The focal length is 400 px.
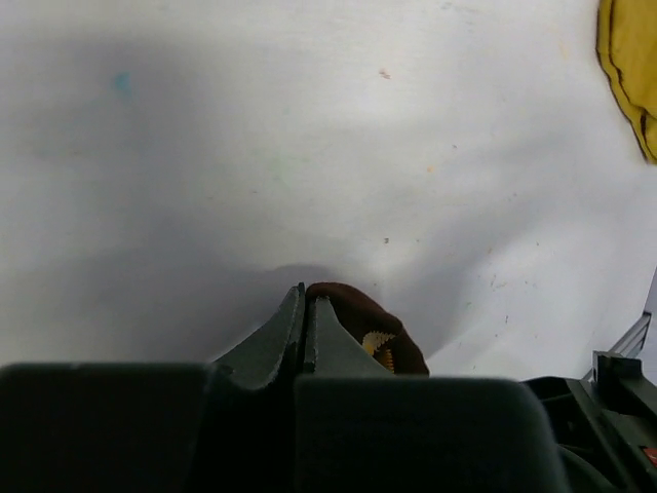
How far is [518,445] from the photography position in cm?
3.0

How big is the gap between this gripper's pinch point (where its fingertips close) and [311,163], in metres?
0.05

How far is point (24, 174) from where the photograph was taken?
102mm

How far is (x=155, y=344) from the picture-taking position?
0.449 ft

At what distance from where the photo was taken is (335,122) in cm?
15.9

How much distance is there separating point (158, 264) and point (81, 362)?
3.7 centimetres

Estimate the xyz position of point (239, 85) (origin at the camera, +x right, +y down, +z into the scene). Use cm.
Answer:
(-2.9, -5.4, 13.1)

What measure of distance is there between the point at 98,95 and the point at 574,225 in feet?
1.21

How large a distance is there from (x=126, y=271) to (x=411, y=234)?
5.36 inches

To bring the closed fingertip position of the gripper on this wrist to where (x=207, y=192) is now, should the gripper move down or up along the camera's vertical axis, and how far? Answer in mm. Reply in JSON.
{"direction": "up", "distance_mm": 37}

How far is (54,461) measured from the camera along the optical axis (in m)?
0.03

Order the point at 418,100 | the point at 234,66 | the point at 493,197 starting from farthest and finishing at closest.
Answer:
the point at 493,197, the point at 418,100, the point at 234,66

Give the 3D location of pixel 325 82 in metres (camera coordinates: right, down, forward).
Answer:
(0.000, -0.063, 0.152)

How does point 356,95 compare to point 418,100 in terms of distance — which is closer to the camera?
point 356,95

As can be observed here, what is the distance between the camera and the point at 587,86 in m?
0.29

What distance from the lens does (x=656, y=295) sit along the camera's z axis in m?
0.65

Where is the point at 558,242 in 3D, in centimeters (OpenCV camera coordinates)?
(19.7, -0.5, 33.8)

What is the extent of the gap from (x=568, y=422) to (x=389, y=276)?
99 millimetres

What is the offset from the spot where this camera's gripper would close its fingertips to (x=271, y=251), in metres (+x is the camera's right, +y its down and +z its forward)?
(-0.016, -0.017, 0.007)

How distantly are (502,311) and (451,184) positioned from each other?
0.447 feet

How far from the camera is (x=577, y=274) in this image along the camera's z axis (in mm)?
390

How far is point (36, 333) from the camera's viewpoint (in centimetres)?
11.3

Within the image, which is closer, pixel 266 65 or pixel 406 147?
pixel 266 65

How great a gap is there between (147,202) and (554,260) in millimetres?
334

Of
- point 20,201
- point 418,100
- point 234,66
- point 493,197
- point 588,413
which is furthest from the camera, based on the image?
point 493,197

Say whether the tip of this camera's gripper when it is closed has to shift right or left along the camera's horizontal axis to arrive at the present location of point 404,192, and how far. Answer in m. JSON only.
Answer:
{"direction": "right", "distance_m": 0.044}
